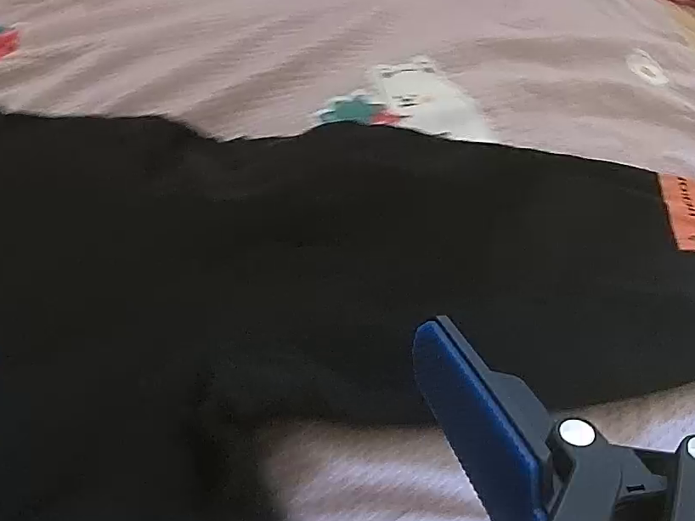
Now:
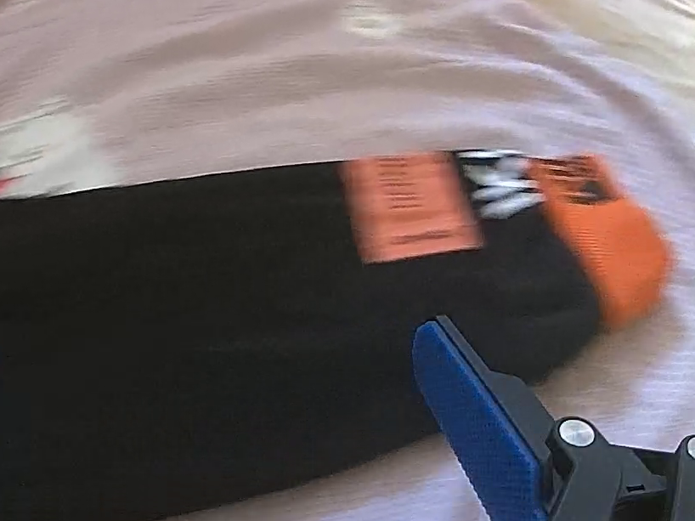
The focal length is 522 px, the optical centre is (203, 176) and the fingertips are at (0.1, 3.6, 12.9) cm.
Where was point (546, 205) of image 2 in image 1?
out of view
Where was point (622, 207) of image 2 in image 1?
out of view
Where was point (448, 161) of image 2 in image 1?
out of view
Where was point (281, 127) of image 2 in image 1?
[605, 133]
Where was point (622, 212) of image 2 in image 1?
out of view
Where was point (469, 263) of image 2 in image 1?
out of view
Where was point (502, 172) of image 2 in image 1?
out of view
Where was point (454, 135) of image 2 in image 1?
out of view
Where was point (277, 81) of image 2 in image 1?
[595, 97]
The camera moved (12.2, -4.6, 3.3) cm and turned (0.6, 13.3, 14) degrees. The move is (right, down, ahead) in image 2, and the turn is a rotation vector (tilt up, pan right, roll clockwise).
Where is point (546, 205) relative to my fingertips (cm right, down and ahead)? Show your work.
Same point in image 1: out of view, so can't triangulate
Estimated depth ≈ 17.8 cm
Right of the camera ≈ 13.9 cm
Down from the camera ≈ 1.2 cm
Offset = (right, down, depth) - fingertips = (13.9, 1.2, 17.8) - (0.1, 3.6, 12.9) = (13.8, -2.4, 4.9) cm
Between the fingers? no
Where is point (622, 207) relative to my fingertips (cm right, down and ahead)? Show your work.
Same point in image 1: out of view, so can't triangulate
Estimated depth ≈ 16.6 cm
Right of the camera ≈ 17.6 cm
Down from the camera ≈ 1.3 cm
Offset = (right, down, depth) - fingertips = (17.6, 1.3, 16.6) - (0.1, 3.6, 12.9) = (17.5, -2.3, 3.7) cm
Between the fingers? no
